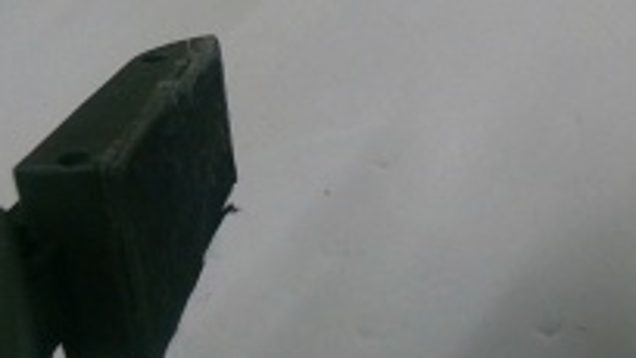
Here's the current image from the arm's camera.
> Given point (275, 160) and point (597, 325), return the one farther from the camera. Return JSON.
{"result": "point (275, 160)"}
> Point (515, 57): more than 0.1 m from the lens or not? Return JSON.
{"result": true}
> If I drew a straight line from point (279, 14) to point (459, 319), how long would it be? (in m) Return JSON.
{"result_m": 0.116}
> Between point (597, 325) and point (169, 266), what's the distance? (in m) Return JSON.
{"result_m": 0.076}
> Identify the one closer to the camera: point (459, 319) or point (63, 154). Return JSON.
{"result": "point (63, 154)"}
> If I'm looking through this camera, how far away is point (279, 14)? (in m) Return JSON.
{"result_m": 0.208}
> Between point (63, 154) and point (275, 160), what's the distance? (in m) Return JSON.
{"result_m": 0.096}
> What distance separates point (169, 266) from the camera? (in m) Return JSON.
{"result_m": 0.092}
